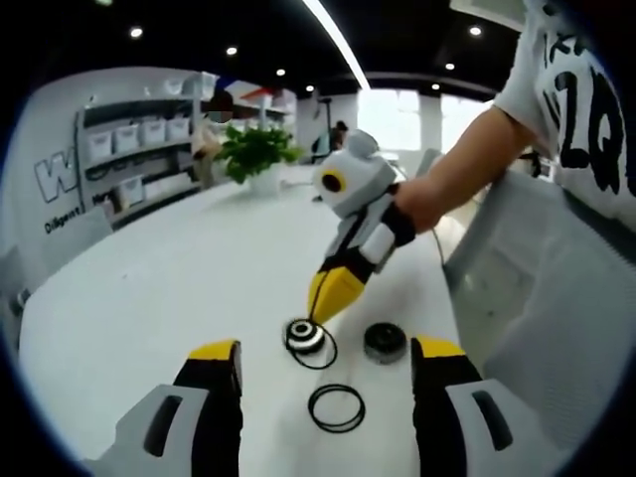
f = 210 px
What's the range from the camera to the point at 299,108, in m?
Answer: Around 4.213 meters
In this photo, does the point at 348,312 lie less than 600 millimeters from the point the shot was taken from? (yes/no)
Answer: Yes
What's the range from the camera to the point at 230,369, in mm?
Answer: Around 76 millimeters
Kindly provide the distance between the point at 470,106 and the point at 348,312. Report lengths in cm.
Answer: Around 521.1 centimeters
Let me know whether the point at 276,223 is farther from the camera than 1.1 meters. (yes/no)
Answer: No
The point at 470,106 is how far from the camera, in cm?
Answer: Around 301.6 centimeters
